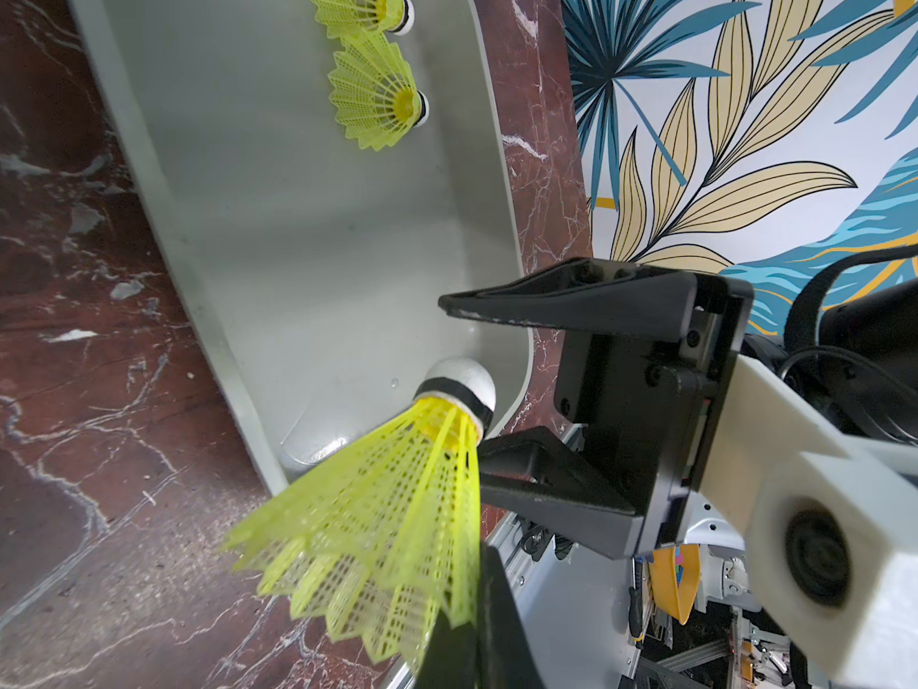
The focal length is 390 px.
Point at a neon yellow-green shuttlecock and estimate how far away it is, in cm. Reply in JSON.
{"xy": [378, 101], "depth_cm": 28.9}
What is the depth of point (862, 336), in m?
0.147
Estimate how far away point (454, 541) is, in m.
0.087
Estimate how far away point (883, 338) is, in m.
0.141
